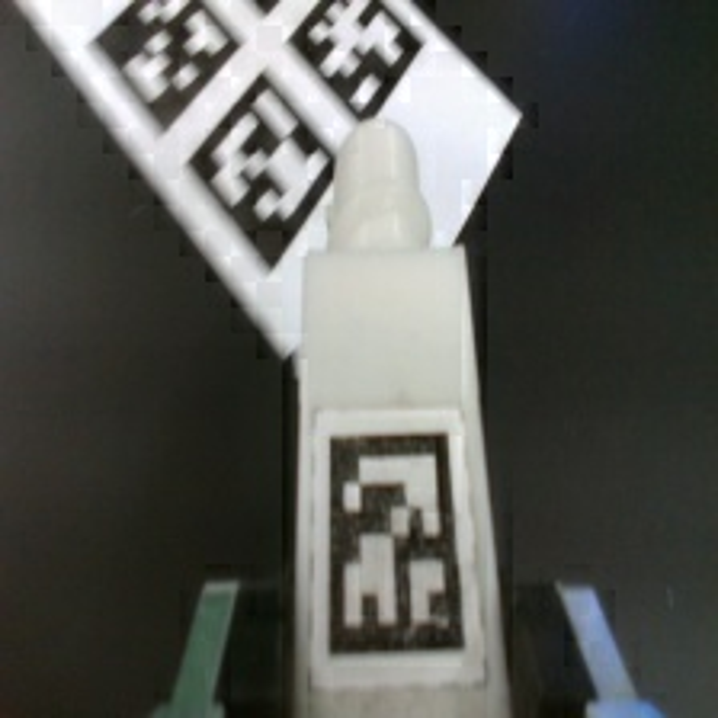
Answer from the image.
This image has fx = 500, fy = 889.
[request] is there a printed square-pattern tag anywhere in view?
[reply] yes, there are several black and white tags in view.
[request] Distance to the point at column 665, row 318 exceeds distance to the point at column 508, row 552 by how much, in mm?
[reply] 35 mm
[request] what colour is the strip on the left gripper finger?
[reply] it's green.
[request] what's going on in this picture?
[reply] a pale, long piece with a rounded tip and a black and white marker on it sits near the gripper fingers, with a sheet of similar markers behind it on a dark surface.
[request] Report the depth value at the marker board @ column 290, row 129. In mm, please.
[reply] 229 mm
